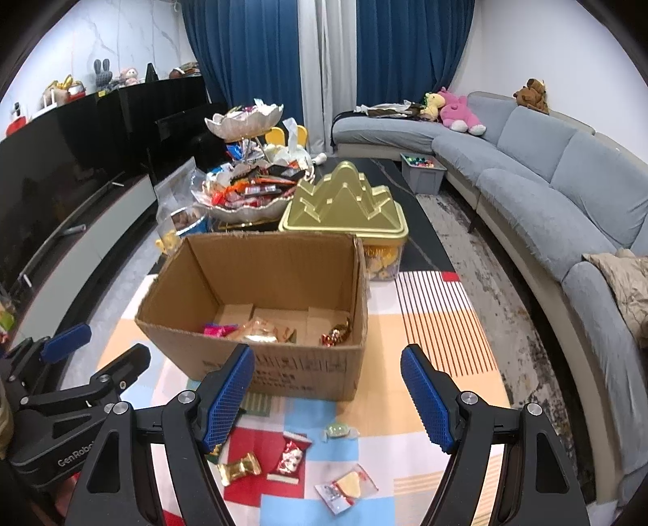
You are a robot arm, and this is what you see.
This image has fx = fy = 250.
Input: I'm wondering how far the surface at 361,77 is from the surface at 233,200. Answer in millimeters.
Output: Approximately 2308 mm.
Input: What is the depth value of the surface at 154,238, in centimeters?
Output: Approximately 135.3 cm.
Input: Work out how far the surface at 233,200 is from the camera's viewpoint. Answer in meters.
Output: Approximately 0.497 m.
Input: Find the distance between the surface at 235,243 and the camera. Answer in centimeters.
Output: Approximately 29.8 cm.
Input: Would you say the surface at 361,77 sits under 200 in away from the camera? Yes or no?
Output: Yes.
